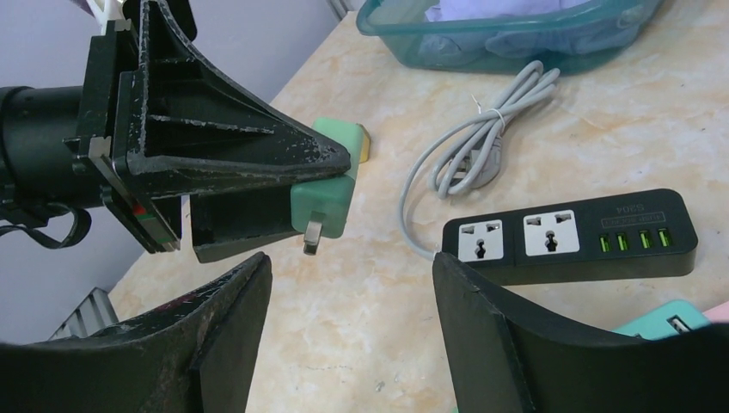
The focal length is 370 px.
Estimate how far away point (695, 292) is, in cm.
22.6
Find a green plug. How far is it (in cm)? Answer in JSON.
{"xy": [320, 197], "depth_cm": 16.0}
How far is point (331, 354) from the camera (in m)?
0.33
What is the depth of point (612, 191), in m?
0.29
